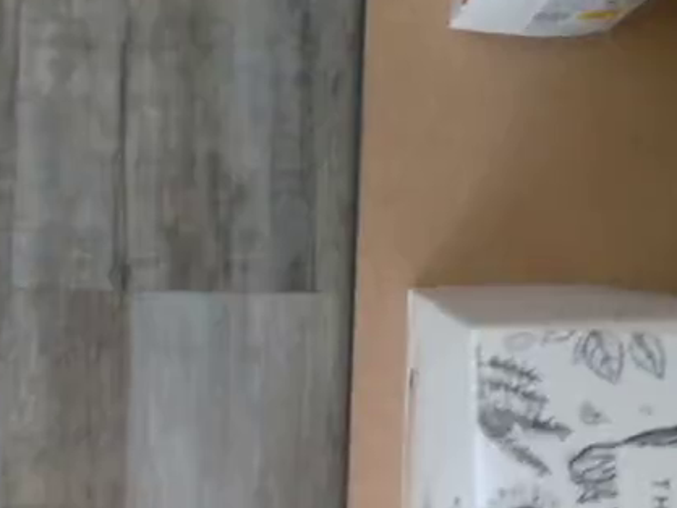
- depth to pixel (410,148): 36.1 centimetres
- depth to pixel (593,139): 36.1 centimetres
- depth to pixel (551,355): 17.8 centimetres
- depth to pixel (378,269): 36.1 centimetres
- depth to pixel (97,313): 43.3 centimetres
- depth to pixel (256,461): 43.4 centimetres
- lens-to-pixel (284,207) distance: 43.6 centimetres
